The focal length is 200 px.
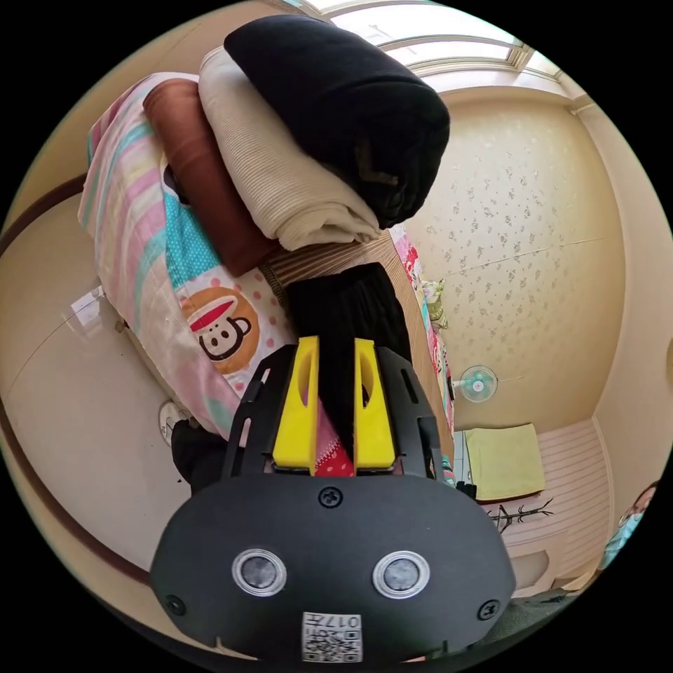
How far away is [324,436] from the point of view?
26.5cm

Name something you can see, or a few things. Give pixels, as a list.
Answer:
- black pants (347,308)

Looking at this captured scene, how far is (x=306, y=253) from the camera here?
0.314m

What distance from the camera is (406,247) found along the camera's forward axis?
4.523ft

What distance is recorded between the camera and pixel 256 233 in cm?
15.4

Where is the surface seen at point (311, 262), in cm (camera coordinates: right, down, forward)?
(-4.7, -13.7, 31.9)

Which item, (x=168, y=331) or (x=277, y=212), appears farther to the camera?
(x=168, y=331)

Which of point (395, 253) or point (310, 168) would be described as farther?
point (395, 253)

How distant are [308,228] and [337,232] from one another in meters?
0.134

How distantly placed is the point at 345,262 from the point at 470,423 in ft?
10.875

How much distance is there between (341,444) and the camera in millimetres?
282

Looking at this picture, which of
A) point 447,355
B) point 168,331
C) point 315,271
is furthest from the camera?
point 447,355

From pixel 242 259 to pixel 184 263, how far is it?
0.059m

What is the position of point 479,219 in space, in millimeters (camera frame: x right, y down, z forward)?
(1290, -1135, 1325)

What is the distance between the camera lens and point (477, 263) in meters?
1.553

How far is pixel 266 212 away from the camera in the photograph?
12.4 cm

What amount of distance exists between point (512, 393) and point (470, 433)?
913 mm

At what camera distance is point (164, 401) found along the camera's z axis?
584 millimetres
